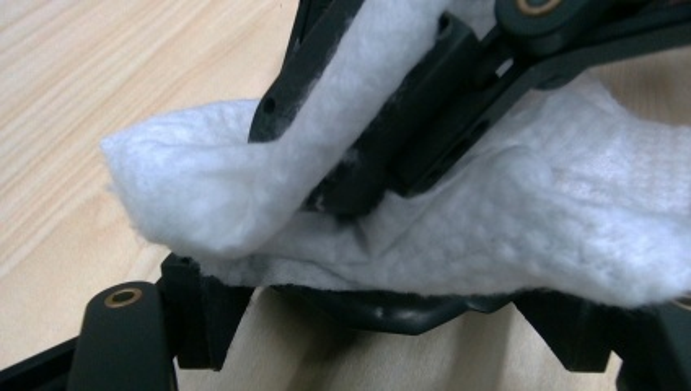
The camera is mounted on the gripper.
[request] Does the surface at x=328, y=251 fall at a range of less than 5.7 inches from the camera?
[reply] Yes
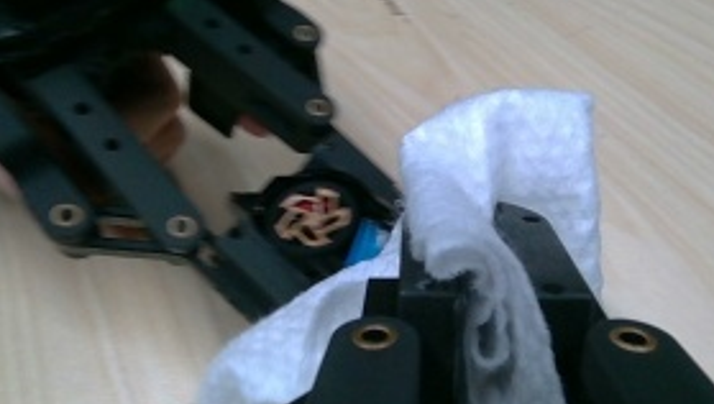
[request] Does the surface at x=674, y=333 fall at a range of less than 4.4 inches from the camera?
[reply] No
